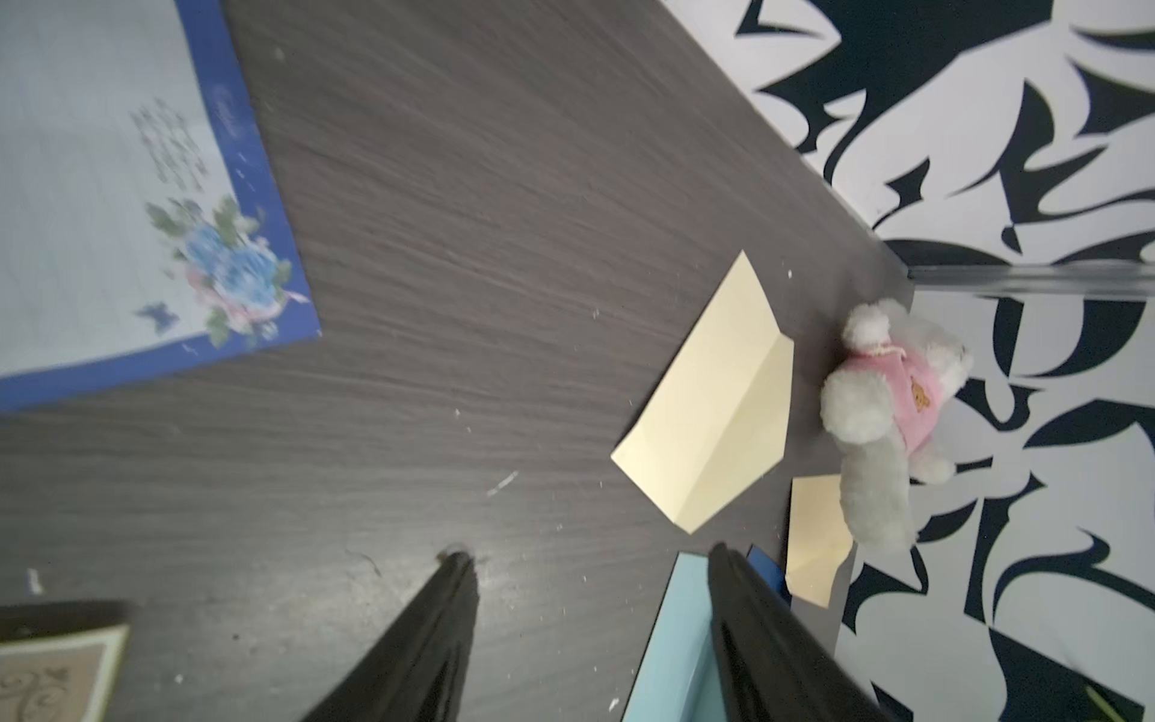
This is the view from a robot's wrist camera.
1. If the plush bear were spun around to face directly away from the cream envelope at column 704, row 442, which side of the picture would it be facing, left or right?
right
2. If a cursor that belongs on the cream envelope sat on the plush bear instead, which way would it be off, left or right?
right
